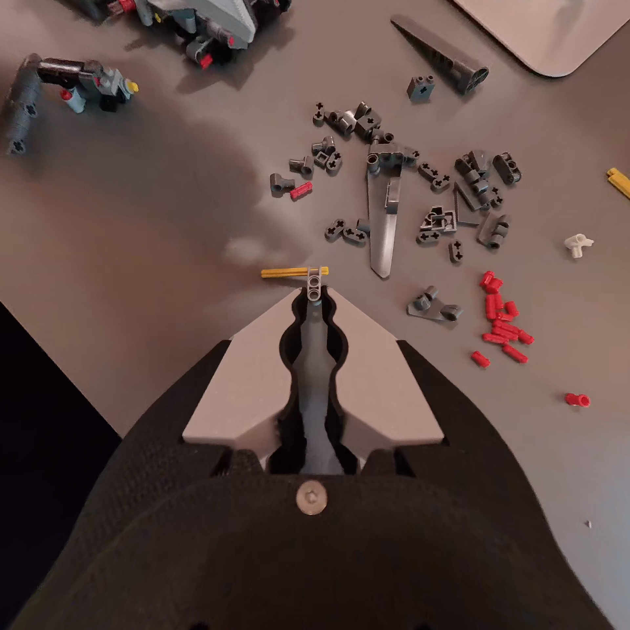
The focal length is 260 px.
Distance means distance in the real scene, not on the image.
Determine the distance from pixel <180, 355> to pixel <241, 549>. Reply in plain English.
Straight-line distance, pixel <180, 355> to pixel <241, 549>: 122 millimetres.
Give the depth of pixel <10, 64> relative to the camera. Reply in plain English.
The distance between the lens and pixel <10, 64> is 168 millimetres.
which of pixel <241, 549> and pixel <444, 310> does the camera see from farther away
Reply in plain English.
Of pixel <241, 549> and pixel <444, 310>, the one with the larger depth is pixel <444, 310>.
Which is nearer in depth, pixel <611, 80> or pixel <180, 355>? Reply in plain English.
Of pixel <611, 80> and pixel <180, 355>, the shallower in depth is pixel <180, 355>.
